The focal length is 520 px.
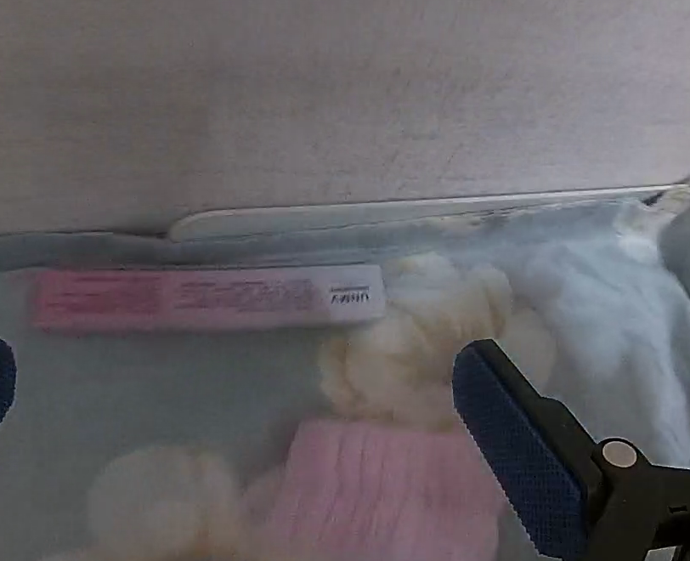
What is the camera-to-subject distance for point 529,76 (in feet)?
0.573

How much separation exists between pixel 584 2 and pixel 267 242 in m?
0.149

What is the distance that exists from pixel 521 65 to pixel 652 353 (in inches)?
5.79

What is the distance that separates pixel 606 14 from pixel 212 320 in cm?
18.1

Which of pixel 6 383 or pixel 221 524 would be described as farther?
pixel 221 524

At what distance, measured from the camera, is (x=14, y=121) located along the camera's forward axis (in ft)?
0.477

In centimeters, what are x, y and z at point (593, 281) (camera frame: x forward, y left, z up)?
(22.3, -11.6, -0.3)

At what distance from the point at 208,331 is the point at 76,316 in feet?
0.161

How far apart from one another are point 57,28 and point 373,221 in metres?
0.139

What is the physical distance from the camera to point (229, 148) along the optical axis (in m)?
0.179

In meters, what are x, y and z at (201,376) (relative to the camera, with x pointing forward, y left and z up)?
(0.175, 0.049, -0.034)

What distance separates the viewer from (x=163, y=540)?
0.153 metres

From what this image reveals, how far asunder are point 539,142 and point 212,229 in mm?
141

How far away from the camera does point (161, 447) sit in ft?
0.536

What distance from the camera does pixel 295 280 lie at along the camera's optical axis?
0.193 m

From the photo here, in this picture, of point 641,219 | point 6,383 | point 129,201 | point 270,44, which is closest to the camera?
point 6,383

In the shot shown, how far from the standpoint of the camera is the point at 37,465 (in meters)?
0.153

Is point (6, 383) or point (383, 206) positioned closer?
point (6, 383)

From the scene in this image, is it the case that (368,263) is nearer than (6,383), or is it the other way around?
(6,383)

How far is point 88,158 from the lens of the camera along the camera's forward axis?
0.554ft

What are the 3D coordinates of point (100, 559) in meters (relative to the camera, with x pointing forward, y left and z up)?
(0.146, 0.077, -0.099)

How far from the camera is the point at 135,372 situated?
0.171 meters

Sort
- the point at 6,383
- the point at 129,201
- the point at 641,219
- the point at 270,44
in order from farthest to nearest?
the point at 641,219 → the point at 129,201 → the point at 270,44 → the point at 6,383
